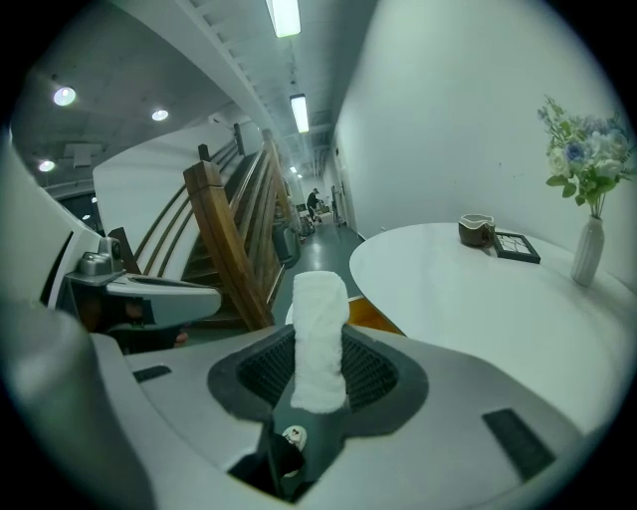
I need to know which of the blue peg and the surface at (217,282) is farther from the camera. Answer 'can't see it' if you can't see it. can't see it
